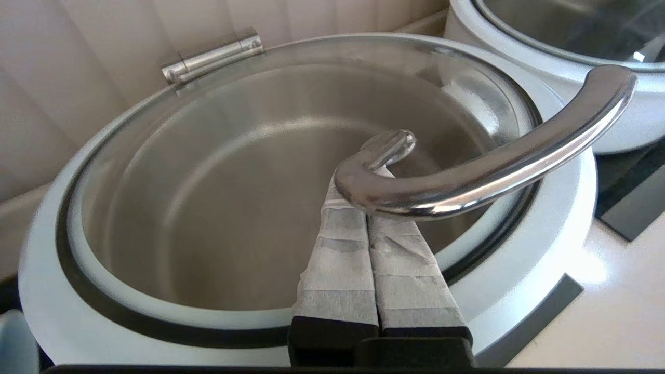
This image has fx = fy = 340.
(1) More than 20 cm between the camera and the point at (550,55)? Write 1 for yes and 0 for no.
Solution: 1
(2) Camera distance of the point at (16,181)?
Solution: Maybe 39.1 cm.
(3) What's the depth of the point at (499,42) in this frame?
Solution: It's about 35.5 cm away.
(4) Find the depth of the point at (660,225).
Solution: Estimated at 35.9 cm.
(5) How far does the point at (39,71) lie from the point of view of this shot?
Solution: Its depth is about 34.2 cm.
(6) Depth estimate for the point at (662,88), please.
Solution: 31.6 cm from the camera.
